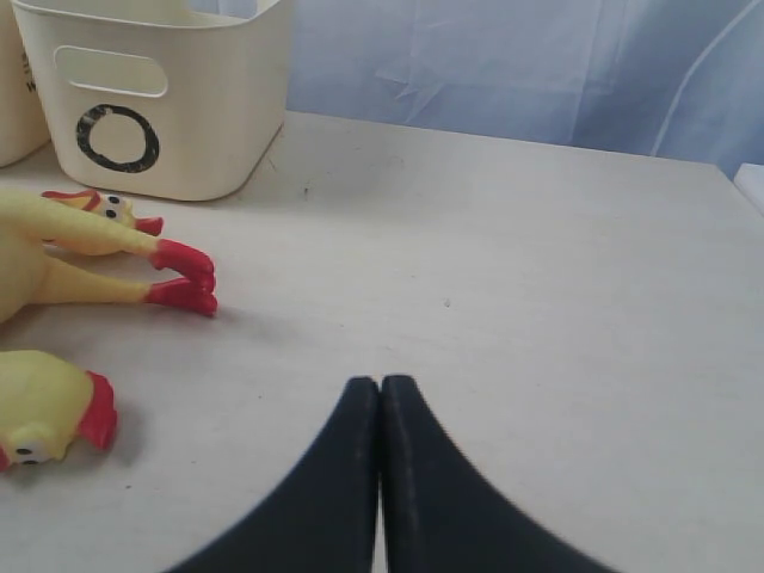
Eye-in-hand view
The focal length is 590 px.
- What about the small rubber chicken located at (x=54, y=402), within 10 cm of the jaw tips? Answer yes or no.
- No.
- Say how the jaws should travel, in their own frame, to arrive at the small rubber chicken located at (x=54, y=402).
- Left 15.0 cm, down 8.7 cm, forward 13.7 cm.
